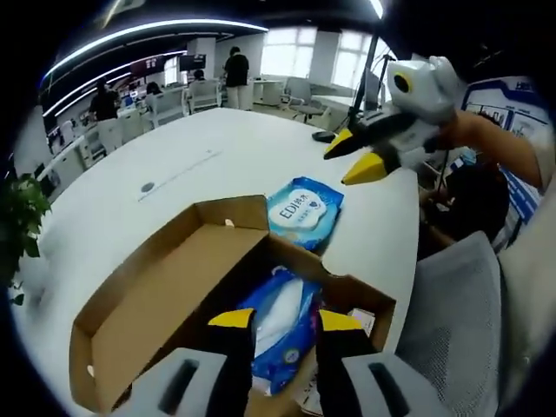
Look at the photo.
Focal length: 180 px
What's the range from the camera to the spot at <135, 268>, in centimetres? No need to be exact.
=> It's about 19 centimetres away.
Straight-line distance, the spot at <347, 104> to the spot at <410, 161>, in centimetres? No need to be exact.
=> I'd say 208 centimetres.
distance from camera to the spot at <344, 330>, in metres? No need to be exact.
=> Roughly 0.08 metres from the viewpoint.
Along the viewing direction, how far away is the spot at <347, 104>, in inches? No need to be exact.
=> About 65 inches.
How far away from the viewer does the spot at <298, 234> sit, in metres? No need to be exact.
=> Depth: 0.26 metres.
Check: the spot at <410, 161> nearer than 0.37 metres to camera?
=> Yes
